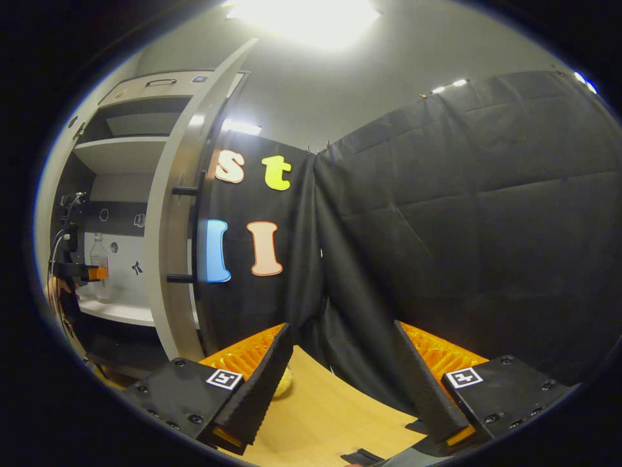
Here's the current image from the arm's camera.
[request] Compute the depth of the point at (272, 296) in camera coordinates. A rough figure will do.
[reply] 39 in
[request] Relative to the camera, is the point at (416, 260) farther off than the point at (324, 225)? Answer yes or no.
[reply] no
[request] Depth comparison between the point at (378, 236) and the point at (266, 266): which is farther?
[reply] the point at (266, 266)
